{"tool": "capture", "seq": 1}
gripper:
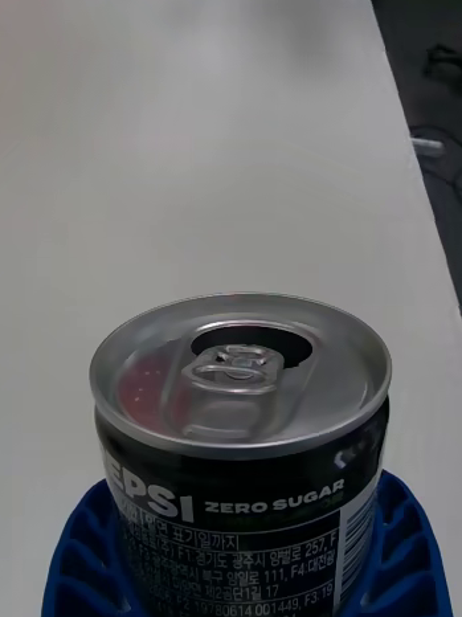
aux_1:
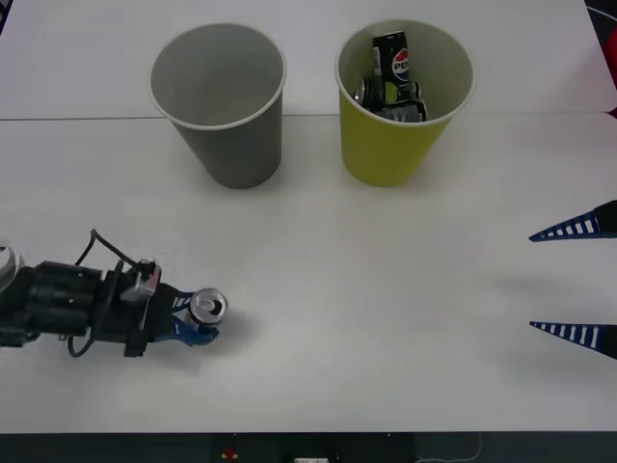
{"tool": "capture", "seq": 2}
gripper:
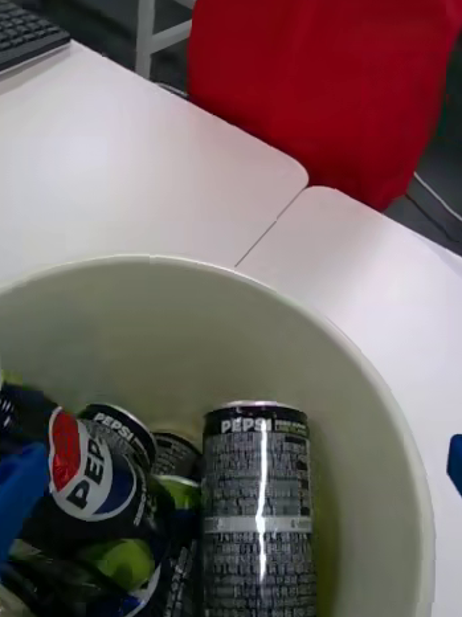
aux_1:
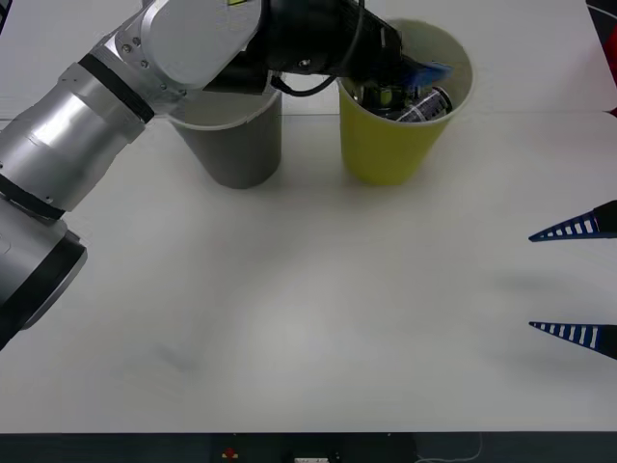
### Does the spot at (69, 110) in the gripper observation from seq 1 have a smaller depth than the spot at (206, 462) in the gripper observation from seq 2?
No.

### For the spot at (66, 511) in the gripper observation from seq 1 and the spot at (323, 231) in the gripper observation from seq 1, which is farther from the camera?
spot at (323, 231) in the gripper observation from seq 1

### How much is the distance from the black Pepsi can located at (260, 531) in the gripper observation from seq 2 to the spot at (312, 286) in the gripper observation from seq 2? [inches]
14.9

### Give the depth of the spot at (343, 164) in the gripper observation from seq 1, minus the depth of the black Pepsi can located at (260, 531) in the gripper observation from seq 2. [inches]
7.9

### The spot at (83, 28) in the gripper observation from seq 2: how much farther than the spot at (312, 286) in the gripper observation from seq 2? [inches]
72.0

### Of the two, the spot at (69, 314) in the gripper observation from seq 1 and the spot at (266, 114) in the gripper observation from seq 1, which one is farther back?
spot at (266, 114) in the gripper observation from seq 1

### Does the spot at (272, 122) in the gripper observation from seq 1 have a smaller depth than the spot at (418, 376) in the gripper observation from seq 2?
Yes.

